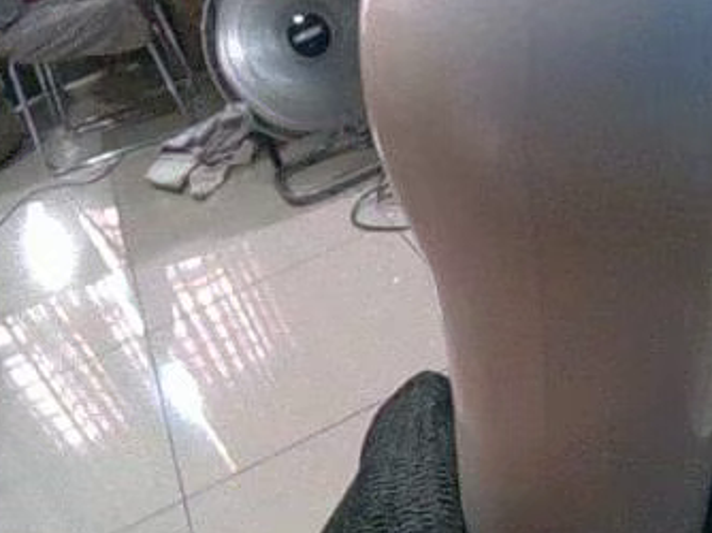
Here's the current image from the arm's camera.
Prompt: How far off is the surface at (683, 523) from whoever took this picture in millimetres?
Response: 63 mm.

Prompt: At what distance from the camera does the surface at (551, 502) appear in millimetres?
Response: 59 mm.

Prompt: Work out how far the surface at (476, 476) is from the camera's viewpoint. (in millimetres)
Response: 64 mm.

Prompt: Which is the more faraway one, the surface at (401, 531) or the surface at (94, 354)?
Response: The surface at (94, 354).

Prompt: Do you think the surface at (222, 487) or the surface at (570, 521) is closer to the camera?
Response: The surface at (570, 521).

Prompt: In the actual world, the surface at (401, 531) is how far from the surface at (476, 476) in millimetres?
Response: 7 mm.

